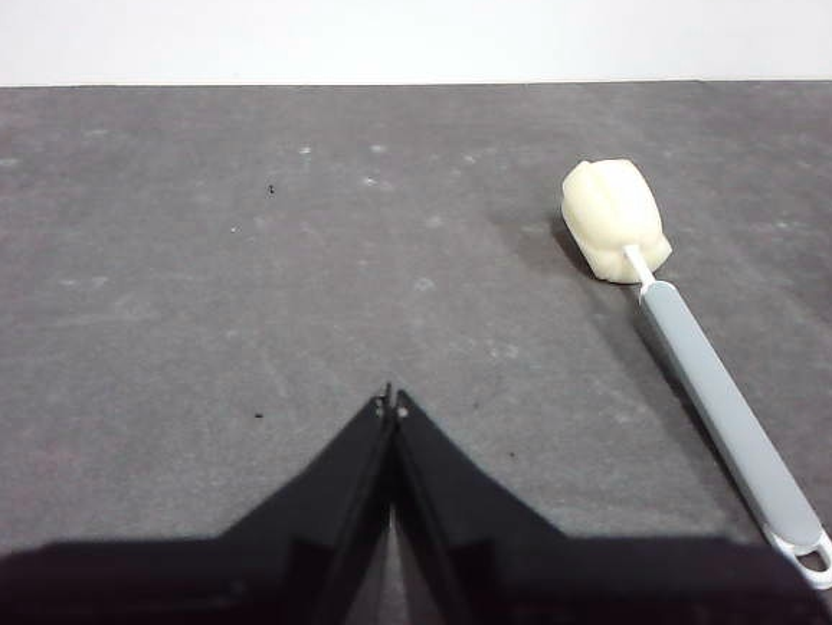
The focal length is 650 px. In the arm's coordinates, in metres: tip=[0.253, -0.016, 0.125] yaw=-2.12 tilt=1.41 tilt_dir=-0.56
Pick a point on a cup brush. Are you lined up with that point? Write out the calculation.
Cup brush: at (690, 357)
Spot straight below the gripper: below the picture
Gap right in the picture: about 0.146 m
Gap up in the picture: about 0.150 m
Picture right, in the arm's axes = (cos(yaw), sin(yaw)) = (cos(-2.12), sin(-2.12)) = (-0.522, -0.853)
Picture up, in the arm's axes = (-sin(yaw), cos(yaw)) = (0.853, -0.522)
Move = gap right * picture right + gap up * picture up = 0.146 * (-0.522, -0.853) + 0.150 * (0.853, -0.522) = (0.052, -0.203) m
New position = tip + move = (0.253, -0.016) + (0.052, -0.203) = (0.305, -0.219) m
Length of the move = sqrt(0.052^2 + (-0.203)^2) = 0.210 m
Lined up (within 0.02 m)? 0.210 >= 0.02, so no
